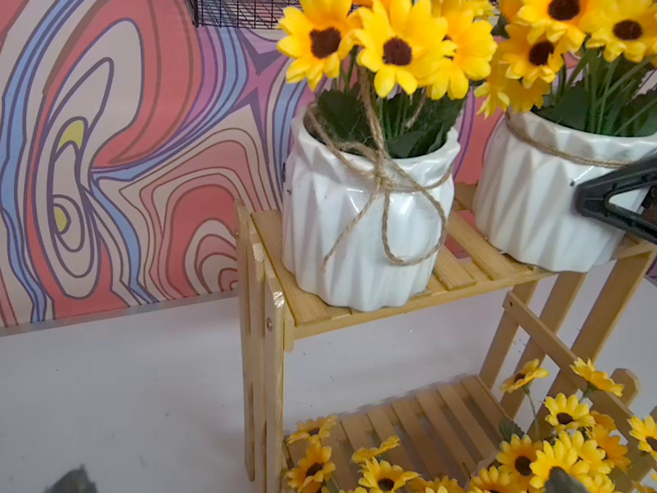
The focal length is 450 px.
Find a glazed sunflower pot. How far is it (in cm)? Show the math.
Pixel: (531, 223)
Edges: (549, 269), (581, 130)
Size in the image = √((581 - 549)² + (269 - 130)²) = 143 px
Real size ≈ 8.0 cm
Distance from the camera = focal length × real size / size in the image = 450 × 8.0 / 143 = 25.2 cm
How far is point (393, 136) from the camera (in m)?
0.19
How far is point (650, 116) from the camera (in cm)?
23.8
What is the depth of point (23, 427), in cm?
47.6
